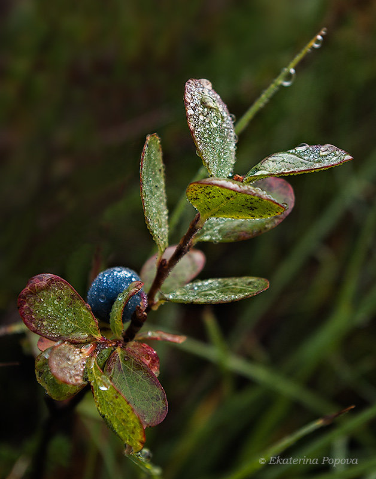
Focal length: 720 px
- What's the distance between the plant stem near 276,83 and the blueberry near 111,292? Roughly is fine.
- Around 2 inches.
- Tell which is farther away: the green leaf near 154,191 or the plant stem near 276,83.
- I'd go with the plant stem.
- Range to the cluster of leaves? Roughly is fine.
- Roughly 4 inches from the viewpoint.
